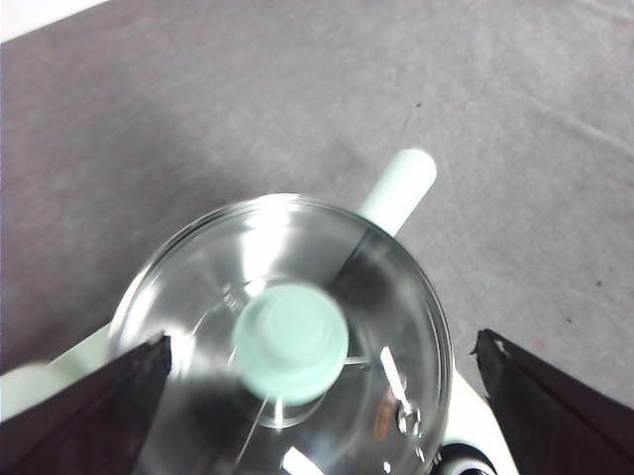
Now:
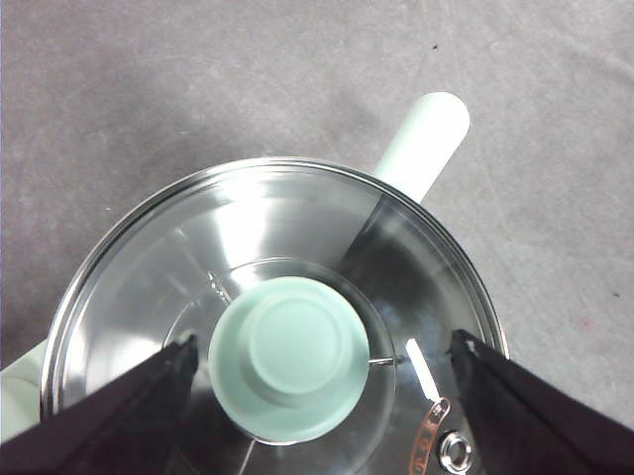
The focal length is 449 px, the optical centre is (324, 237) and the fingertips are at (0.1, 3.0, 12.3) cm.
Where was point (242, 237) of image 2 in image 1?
[256, 257]
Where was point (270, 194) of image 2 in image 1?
[278, 225]
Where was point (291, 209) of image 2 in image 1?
[294, 237]
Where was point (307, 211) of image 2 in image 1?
[307, 239]
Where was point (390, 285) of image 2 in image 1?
[371, 301]
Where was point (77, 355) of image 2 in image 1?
[130, 341]
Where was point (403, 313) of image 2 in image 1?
[380, 322]
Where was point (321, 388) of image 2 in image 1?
[313, 360]
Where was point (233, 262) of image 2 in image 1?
[246, 277]
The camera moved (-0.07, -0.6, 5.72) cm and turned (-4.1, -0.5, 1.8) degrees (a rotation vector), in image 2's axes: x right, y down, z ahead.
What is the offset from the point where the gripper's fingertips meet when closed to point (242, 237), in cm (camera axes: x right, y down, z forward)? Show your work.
In image 1: (256, 257)
Lens distortion: small
Corrected for the turn = (256, 257) rotated by (4.1, 0.5, -1.8) degrees = (260, 227)
Parallax in x = 260 − 242 = 18 px
Pixels from centre = 260 − 324 = -64 px
Depth = (focal length × move right − pixels from centre × move ahead) / parallax = (449 × (-0.07) − (-64) × 5.72) / 18 = (-31.43 − (-366.08)) / 18 = 334.65 / 18 = 18.6 cm
Right of the camera = (x − centre x) × depth / focal length = (242 − 324) × 18.6 / 449 = -3.4 cm
Down from the camera = (y − centre y) × depth / focal length = (237 − 237) × 18.6 / 449 = 0.0 cm
From the fingertips = (right, down, depth) − fingertips = (-3.4, 0.0, 18.6) − (0.1, 3.0, 12.3) = (-3.5, -3.0, 6.3) cm
Between the fingers? no
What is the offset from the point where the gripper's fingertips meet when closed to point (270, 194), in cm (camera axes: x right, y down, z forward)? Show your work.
In image 1: (278, 225)
Lens distortion: small, but the shift is too small to rely on once the turn is undone
Estimated depth ≈ 17.6 cm
Right of the camera = (x − centre x) × depth / focal length = (270 − 324) × 17.6 / 449 = -2.1 cm
Down from the camera = (y − centre y) × depth / focal length = (194 − 237) × 17.6 / 449 = -1.7 cm
From the fingertips = (right, down, depth) − fingertips = (-2.1, -1.7, 17.6) − (0.1, 3.0, 12.3) = (-2.2, -4.7, 5.3) cm
Between the fingers? no
